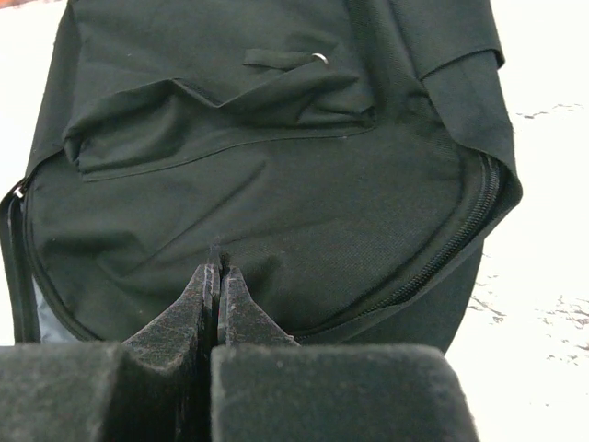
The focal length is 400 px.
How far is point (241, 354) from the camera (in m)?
0.034
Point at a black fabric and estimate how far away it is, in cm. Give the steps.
Position in the image: (284, 133)
Edge pixels: (28, 171), (514, 171)
Size in the image = 514 - 28 = 486 px
Real size: about 33.6 cm
Depth = focal length * real size / size in the image = 400 * 33.6 / 486 = 27.7 cm
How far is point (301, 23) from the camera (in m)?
0.258
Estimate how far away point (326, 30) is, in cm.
25.5
